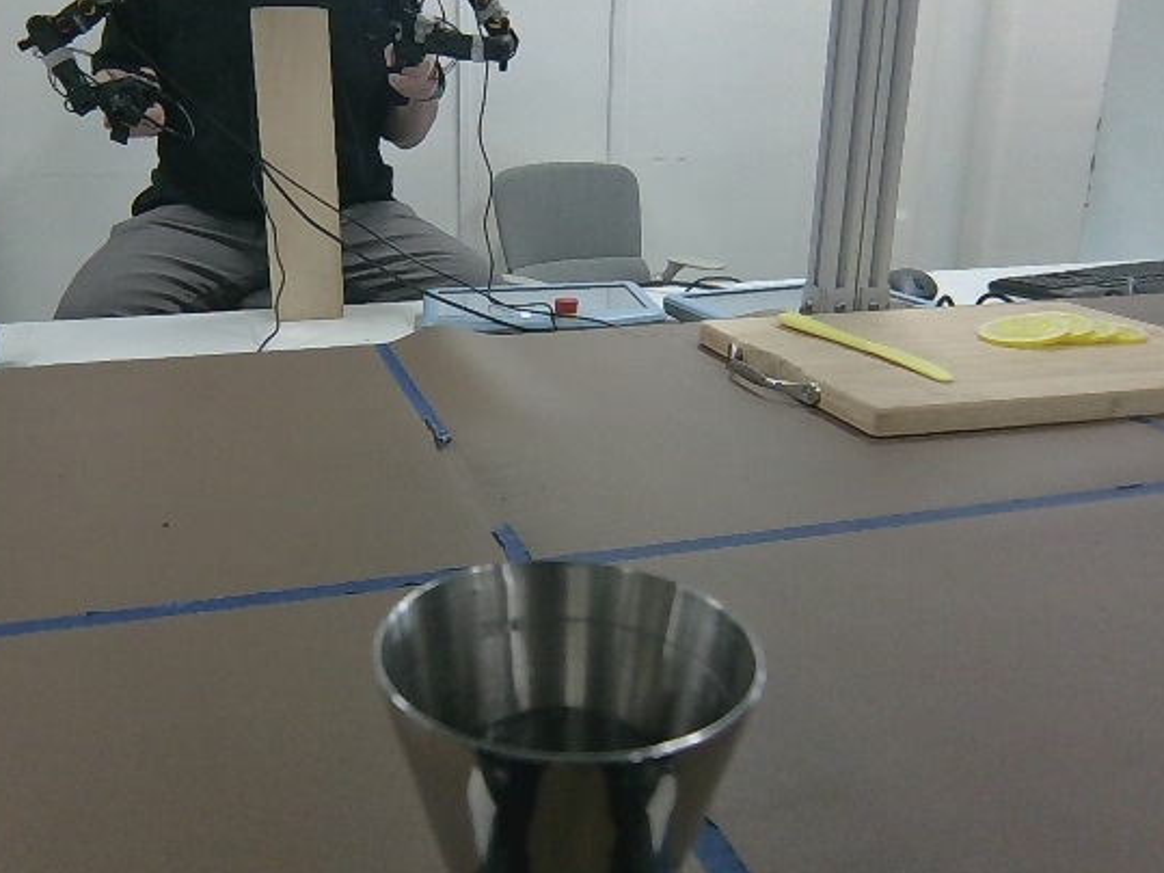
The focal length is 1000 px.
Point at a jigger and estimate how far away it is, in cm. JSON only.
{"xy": [573, 699], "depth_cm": 14.4}
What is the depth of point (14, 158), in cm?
233.1
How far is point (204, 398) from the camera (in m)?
0.646
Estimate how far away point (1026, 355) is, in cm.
66.0
